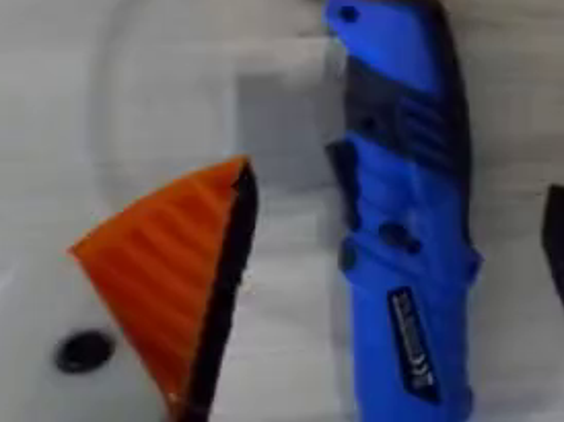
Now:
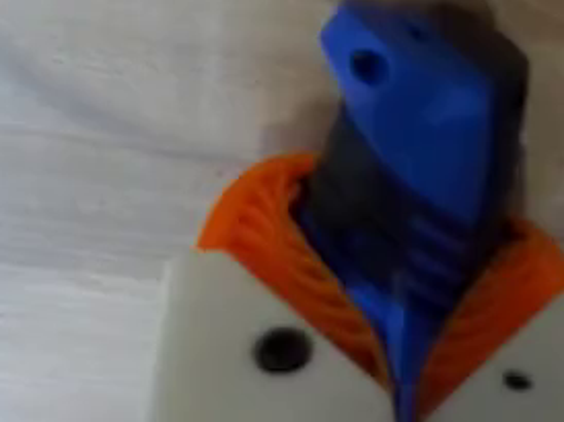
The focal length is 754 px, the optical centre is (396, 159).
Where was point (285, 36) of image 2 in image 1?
[271, 65]
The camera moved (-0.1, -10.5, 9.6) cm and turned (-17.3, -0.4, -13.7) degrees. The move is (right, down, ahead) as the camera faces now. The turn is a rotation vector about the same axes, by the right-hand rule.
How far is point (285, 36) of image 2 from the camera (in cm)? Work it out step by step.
Match in image 1: (271, 65)
Lens distortion: small
With the camera's turn undone = (271, 65) rotated by (17.3, 0.4, 13.7) degrees = (322, -211)
Shift in y = -211 − 36 = -247 px
Pixels from centre = -211 − 159 = -370 px
Depth = (focal length × move down − pixels from centre × move ahead) ÷ shift = (754 × (-10.5) − (-370) × 9.6) ÷ (-247) = (-7917 − (-3552)) ÷ (-247) = -4365 ÷ (-247) = 17.7 cm
